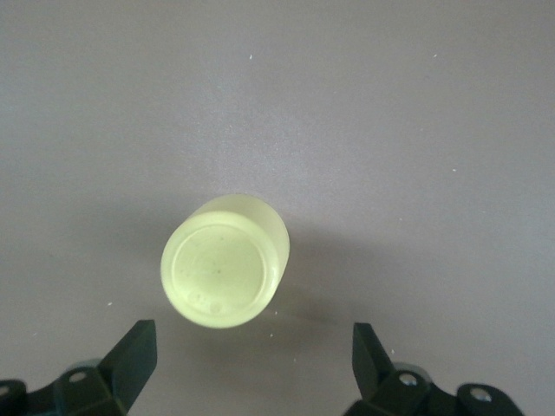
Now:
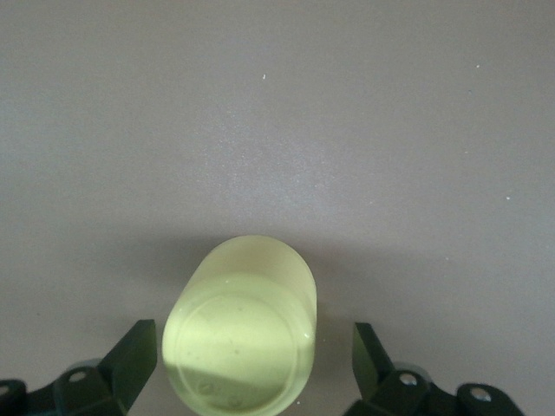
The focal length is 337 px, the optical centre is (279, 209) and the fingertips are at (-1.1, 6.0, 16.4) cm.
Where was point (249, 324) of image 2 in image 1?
[228, 250]
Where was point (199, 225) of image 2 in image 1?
[192, 184]
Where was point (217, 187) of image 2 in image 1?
[207, 152]
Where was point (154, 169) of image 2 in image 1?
[153, 134]
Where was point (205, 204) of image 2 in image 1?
[197, 166]
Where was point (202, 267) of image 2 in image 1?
[194, 213]
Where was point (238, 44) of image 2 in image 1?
[229, 27]
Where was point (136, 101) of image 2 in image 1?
[138, 74]
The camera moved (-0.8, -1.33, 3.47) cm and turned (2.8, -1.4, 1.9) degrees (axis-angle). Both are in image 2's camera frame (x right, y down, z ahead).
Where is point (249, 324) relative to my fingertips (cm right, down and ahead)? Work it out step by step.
In image 1: (228, 250)
Lens distortion: small
Without the rotation = (228, 250) rotated by (-2.8, 1.4, -1.9) degrees = (238, 268)
Parallax in y = 268 - 324 = -56 px
Pixels from centre = 268 - 209 = 59 px
Depth = (focal length · move down - pixels from centre · move ahead) / parallax = (337 · (-1.33) - 59 · 3.47) / (-56) = (-448.21 - 204.73) / (-56) = -652.94 / (-56) = 11.7 cm
Right of the camera = (x - centre x) · depth / focal length = (249 - 279) · 11.7 / 337 = -1.0 cm
Down from the camera = (y - centre y) · depth / focal length = (324 - 209) · 11.7 / 337 = 4.0 cm
Offset = (right, down, depth) - fingertips = (-1.0, 4.0, 11.7) - (-1.1, 6.0, 16.4) = (0.1, -2.0, -4.7) cm
Is that point where the fingertips would close? no
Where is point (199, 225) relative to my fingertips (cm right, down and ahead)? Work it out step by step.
In image 1: (192, 184)
Lens distortion: small
Without the rotation = (192, 184) rotated by (-2.8, 1.4, -1.9) degrees = (200, 203)
Parallax in y = 203 - 225 = -22 px
Pixels from centre = 203 - 209 = -6 px
Depth = (focal length · move down - pixels from centre · move ahead) / parallax = (337 · (-1.33) - (-6) · 3.47) / (-22) = (-448.21 - (-20.82)) / (-22) = -427.39 / (-22) = 19.4 cm
Right of the camera = (x - centre x) · depth / focal length = (199 - 279) · 19.4 / 337 = -4.6 cm
Down from the camera = (y - centre y) · depth / focal length = (225 - 209) · 19.4 / 337 = 0.9 cm
Offset = (right, down, depth) - fingertips = (-4.6, 0.9, 19.4) - (-1.1, 6.0, 16.4) = (-3.5, -5.1, 3.0) cm
Is that point where the fingertips would close? no
